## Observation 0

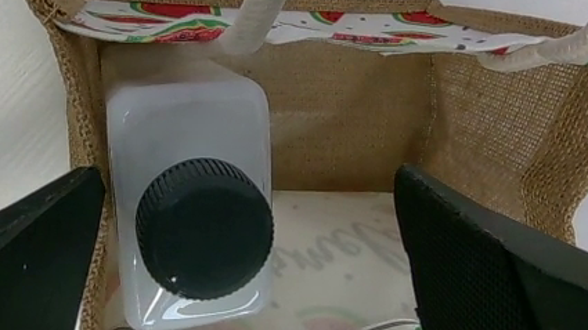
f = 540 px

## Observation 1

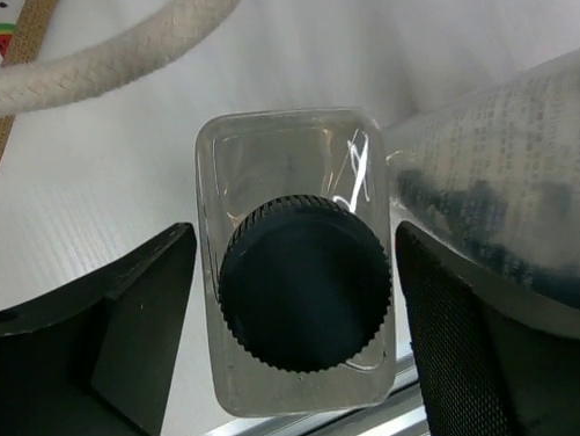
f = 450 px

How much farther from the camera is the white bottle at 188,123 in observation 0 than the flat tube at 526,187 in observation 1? 3.2 cm.
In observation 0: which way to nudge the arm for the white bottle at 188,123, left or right Left.
